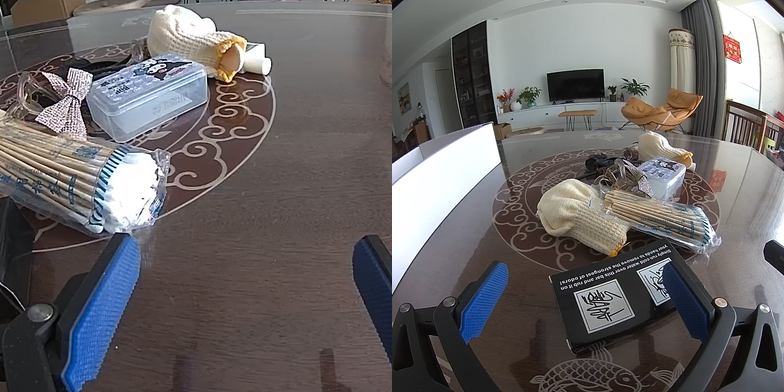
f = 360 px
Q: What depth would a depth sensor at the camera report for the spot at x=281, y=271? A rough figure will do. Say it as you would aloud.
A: Eighteen centimetres
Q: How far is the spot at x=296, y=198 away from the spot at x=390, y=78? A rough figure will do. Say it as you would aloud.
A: Twenty centimetres
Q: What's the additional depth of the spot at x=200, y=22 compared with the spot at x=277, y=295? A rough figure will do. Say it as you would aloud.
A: Fifteen centimetres
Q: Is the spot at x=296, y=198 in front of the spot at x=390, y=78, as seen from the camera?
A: Yes
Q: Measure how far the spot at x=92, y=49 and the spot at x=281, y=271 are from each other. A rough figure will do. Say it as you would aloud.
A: Forty centimetres
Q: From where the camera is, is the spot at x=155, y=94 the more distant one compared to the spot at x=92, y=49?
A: No
